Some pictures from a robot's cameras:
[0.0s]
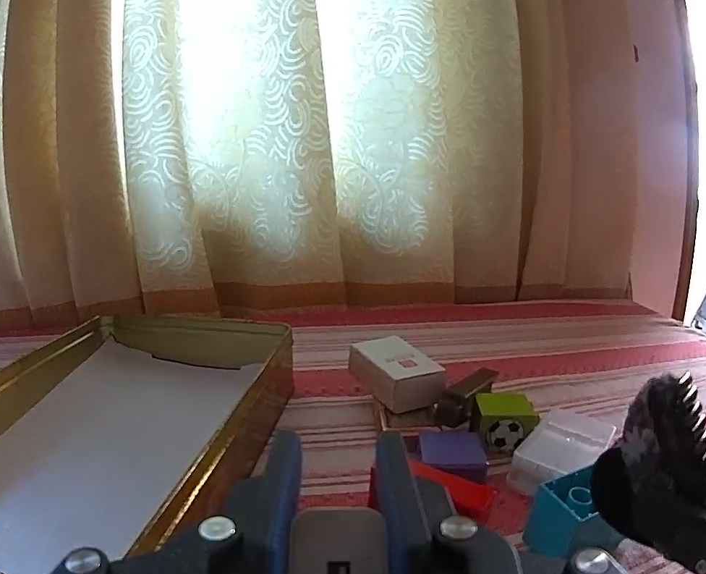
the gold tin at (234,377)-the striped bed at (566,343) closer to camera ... The gold tin
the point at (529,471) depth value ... 22.3 centimetres
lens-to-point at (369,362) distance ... 31.7 centimetres
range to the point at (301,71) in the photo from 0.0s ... 45.8 centimetres
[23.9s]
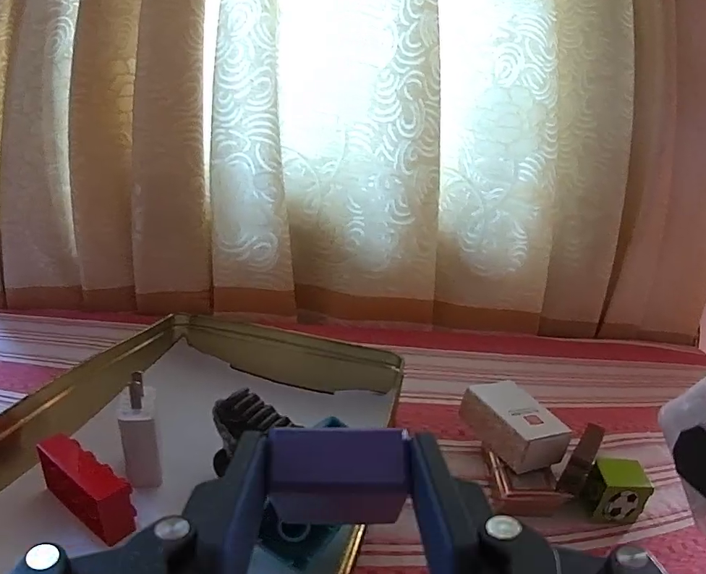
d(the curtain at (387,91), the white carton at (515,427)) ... 34.3 centimetres
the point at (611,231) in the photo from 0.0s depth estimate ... 63.2 centimetres
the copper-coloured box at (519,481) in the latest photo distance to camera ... 23.8 centimetres
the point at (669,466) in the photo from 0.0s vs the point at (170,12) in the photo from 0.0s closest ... The point at (669,466) in the photo from 0.0s
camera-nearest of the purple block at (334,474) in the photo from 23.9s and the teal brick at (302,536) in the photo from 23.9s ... The purple block
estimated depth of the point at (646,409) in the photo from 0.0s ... 11.9 centimetres
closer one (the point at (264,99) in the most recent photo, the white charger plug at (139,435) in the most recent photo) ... The white charger plug at (139,435) in the most recent photo
